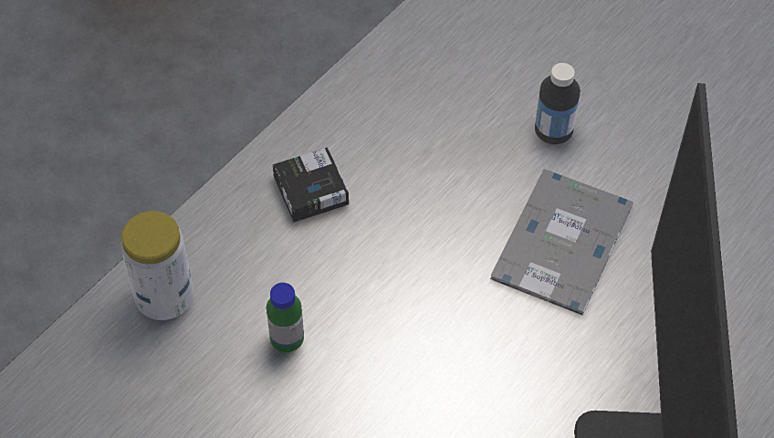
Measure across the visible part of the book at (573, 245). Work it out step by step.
Real span ≈ 12.7 cm
Endpoints: (518, 220), (606, 260)
Apparent span = √((606 - 518)² + (260 - 220)²) = 97 px
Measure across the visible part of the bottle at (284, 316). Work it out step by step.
Real span ≈ 4.1 cm
Endpoints: (268, 319), (301, 315)
Apparent span = √((301 - 268)² + (319 - 315)²) = 33 px
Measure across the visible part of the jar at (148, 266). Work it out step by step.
Real span ≈ 7.3 cm
Endpoints: (127, 271), (187, 259)
Apparent span = √((187 - 127)² + (271 - 259)²) = 61 px
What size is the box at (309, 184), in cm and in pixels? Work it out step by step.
Real span ≈ 8.2 cm
Endpoints: (281, 194), (339, 174)
Apparent span = √((339 - 281)² + (194 - 174)²) = 61 px
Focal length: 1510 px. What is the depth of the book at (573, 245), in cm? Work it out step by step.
Depth = focal length × real span / apparent span = 1510 × 12.7 / 97 = 197.7 cm
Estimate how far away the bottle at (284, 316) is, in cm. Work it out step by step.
Depth = focal length × real span / apparent span = 1510 × 4.1 / 33 = 187.6 cm
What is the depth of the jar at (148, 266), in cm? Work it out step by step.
Depth = focal length × real span / apparent span = 1510 × 7.3 / 61 = 180.7 cm
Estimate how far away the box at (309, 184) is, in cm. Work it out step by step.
Depth = focal length × real span / apparent span = 1510 × 8.2 / 61 = 203.0 cm
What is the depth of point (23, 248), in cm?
285.2
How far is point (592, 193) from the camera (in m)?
2.010
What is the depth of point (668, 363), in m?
1.645
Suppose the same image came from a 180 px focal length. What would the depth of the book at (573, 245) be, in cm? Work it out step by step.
Depth = focal length × real span / apparent span = 180 × 12.7 / 97 = 23.6 cm
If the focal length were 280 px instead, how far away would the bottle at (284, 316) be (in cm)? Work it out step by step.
Depth = focal length × real span / apparent span = 280 × 4.1 / 33 = 34.8 cm
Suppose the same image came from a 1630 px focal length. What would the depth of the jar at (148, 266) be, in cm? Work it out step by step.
Depth = focal length × real span / apparent span = 1630 × 7.3 / 61 = 195.1 cm
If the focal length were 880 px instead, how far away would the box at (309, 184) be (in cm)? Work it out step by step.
Depth = focal length × real span / apparent span = 880 × 8.2 / 61 = 118.3 cm
